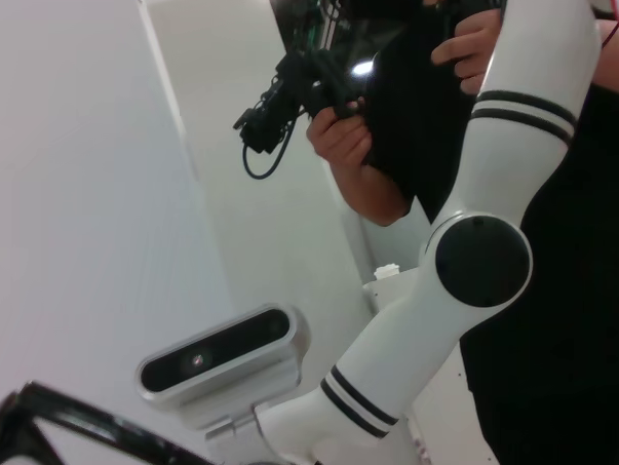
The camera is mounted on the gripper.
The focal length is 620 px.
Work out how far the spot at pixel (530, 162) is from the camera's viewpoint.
Around 0.425 m.
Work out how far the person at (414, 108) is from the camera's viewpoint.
Around 1.003 m.
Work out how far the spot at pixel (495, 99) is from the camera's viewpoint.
Around 0.424 m.
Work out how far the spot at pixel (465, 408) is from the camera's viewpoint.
Around 1.794 m.
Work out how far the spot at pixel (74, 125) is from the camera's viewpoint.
Around 0.748 m.
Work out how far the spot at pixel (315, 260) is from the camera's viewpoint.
Around 1.906 m.
